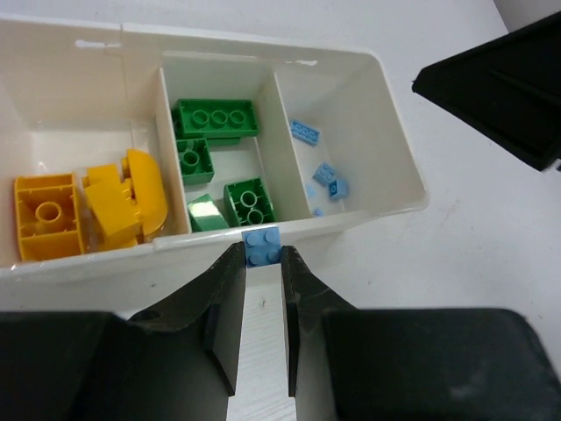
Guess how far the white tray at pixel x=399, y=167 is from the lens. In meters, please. Along the camera's viewing axis, the white tray at pixel x=399, y=167 is 0.267 meters out.
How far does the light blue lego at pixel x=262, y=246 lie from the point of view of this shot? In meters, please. In this image, the depth of the light blue lego at pixel x=262, y=246 is roughly 0.151 meters.
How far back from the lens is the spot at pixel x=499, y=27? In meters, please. The depth of the spot at pixel x=499, y=27 is 0.575 meters.
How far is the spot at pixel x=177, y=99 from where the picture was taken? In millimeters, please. The depth of the spot at pixel x=177, y=99 is 265 millimeters.
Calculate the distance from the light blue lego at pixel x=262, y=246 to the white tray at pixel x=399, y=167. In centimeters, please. The direct distance between the light blue lego at pixel x=262, y=246 and the white tray at pixel x=399, y=167 works out to 16.2 centimeters.
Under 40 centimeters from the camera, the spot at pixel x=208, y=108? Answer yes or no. yes
